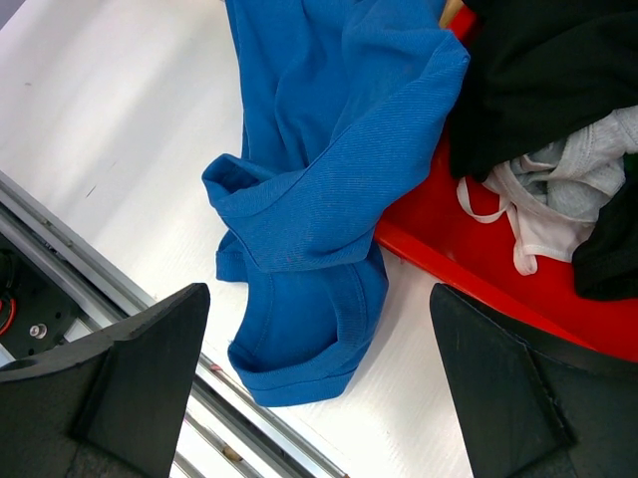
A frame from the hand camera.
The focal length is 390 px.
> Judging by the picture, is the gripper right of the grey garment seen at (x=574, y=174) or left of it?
left
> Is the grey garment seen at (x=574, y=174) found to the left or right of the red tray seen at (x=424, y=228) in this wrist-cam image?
right
